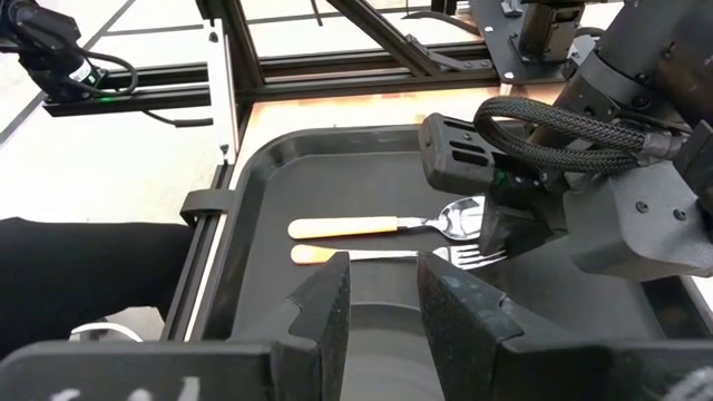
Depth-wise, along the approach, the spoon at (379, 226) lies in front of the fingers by 0.19m.
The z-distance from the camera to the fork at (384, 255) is 0.30m.
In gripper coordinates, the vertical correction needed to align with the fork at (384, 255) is 0.09m down.
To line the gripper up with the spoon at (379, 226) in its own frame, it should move 0.01m to the right and 0.07m down.
